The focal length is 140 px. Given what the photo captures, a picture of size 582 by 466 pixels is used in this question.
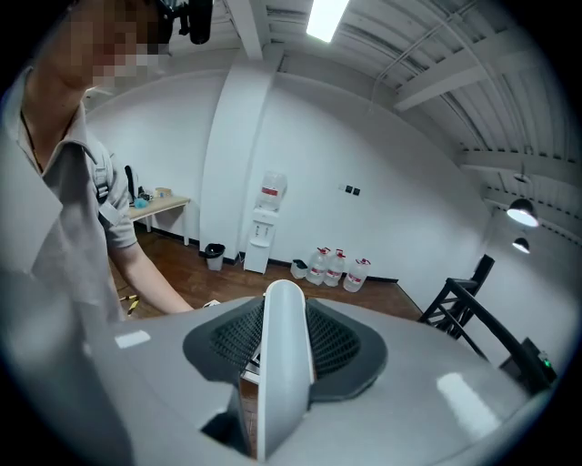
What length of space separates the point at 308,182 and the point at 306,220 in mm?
511

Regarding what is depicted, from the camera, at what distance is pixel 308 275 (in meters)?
1.907

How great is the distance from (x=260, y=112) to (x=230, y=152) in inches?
22.06

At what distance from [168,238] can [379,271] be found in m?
3.769

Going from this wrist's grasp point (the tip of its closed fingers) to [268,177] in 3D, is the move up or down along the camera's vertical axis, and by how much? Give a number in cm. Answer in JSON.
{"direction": "up", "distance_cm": 64.6}

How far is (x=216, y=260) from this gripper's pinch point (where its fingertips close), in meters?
1.716

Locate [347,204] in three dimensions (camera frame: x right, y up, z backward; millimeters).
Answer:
(841, 362, -1782)

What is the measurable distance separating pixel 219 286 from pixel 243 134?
172.1cm

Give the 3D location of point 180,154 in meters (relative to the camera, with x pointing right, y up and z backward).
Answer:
(-1.510, 1.087, -1.518)

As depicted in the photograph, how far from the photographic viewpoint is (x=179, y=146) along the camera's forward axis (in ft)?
4.836

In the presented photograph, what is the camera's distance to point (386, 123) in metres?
1.337

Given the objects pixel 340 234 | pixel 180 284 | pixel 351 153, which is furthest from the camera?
pixel 340 234

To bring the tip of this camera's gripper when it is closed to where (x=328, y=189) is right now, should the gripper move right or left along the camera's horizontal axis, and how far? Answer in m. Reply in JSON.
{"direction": "right", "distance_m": 0.558}

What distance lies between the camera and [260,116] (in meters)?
1.272

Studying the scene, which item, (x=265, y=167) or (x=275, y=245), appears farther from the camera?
(x=275, y=245)

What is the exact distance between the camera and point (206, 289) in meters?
1.320

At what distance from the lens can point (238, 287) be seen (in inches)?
59.17

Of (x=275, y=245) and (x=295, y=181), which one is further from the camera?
(x=275, y=245)

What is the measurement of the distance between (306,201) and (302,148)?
671 mm

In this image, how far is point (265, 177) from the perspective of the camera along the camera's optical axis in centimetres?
149.2

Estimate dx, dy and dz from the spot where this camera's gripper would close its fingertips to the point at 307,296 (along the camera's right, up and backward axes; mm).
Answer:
(275, -780, -1529)

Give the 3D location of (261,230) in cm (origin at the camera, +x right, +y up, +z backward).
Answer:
(-30.2, -0.1, -162.5)

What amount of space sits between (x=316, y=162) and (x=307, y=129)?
0.425 meters

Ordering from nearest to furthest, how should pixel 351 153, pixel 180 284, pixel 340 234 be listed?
pixel 180 284
pixel 351 153
pixel 340 234

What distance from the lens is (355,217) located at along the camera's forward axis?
1.845m

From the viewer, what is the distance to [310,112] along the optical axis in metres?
1.364

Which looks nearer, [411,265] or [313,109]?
[313,109]
